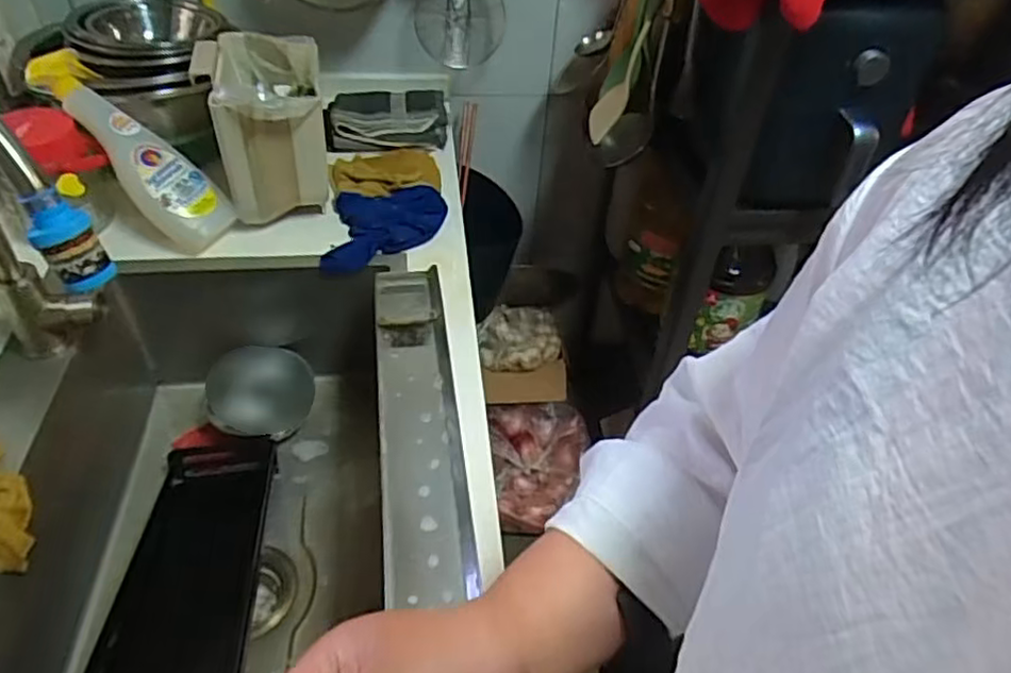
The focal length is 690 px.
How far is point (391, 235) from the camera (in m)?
0.946
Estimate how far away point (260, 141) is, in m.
0.842
